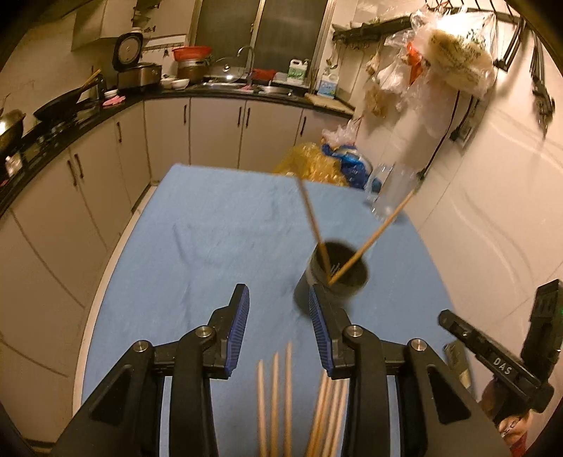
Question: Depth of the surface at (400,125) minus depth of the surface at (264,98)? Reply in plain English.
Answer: My estimate is -15.1in.

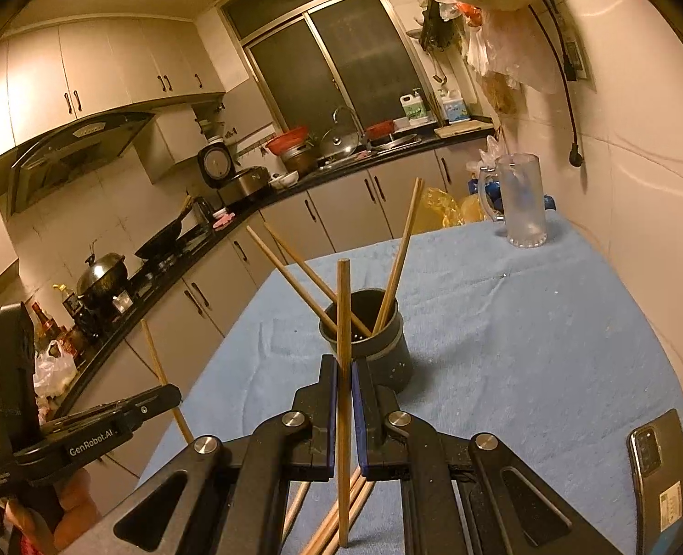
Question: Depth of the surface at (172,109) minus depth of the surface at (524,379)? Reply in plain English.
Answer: My estimate is 43.2in.

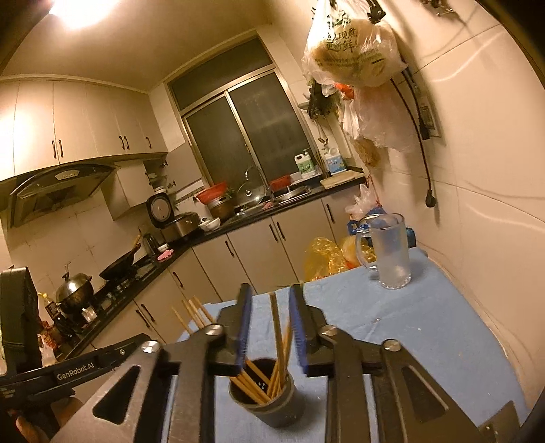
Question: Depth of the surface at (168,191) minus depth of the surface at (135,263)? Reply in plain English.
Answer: My estimate is 19.4in.

